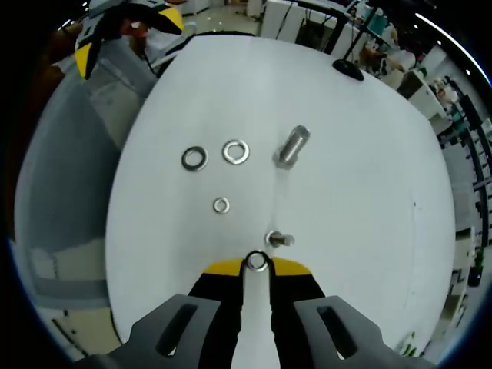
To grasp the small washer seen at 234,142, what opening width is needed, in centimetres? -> about 4 cm
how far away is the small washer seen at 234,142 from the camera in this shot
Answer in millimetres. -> about 215 mm
